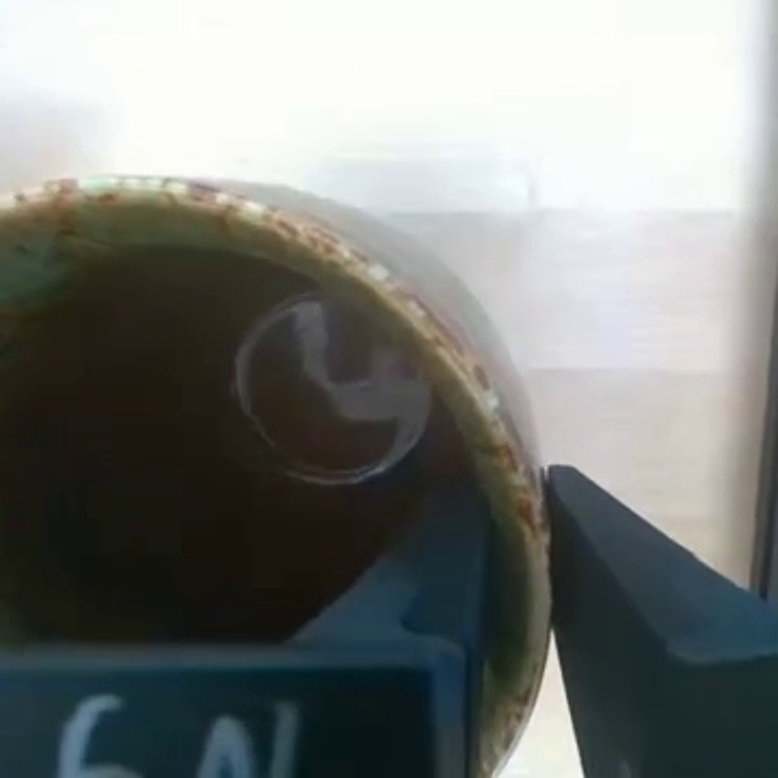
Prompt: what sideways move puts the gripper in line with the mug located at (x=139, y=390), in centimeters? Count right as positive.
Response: -7.7

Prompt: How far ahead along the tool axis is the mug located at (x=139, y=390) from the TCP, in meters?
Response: 0.038

